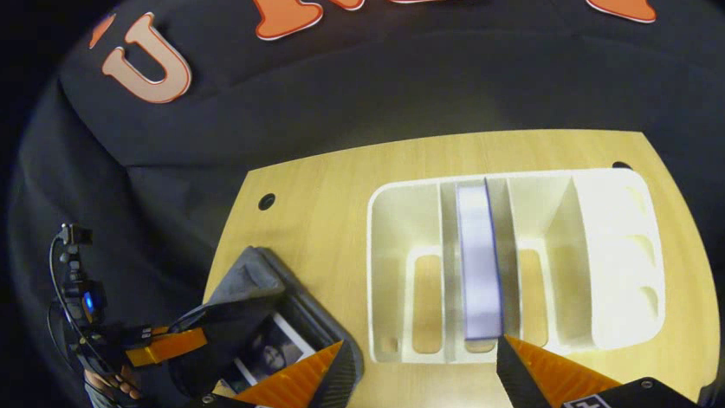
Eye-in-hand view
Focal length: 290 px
Of the pair the white bookshelf at column 611, row 262 and the wooden table at column 307, row 201, the one farther out is the wooden table.
Comparing the point at column 402, row 302 and the point at column 344, row 229, the more distant object is the point at column 344, row 229.
The camera's distance to the point at column 489, row 121 comes out to 52.1 cm.
The camera's distance to the point at column 230, row 286 comes out to 50.1 cm.
In the real scene, the point at column 331, row 275 and the wooden table at column 307, row 201 are separated by 22.7 cm, point to point.
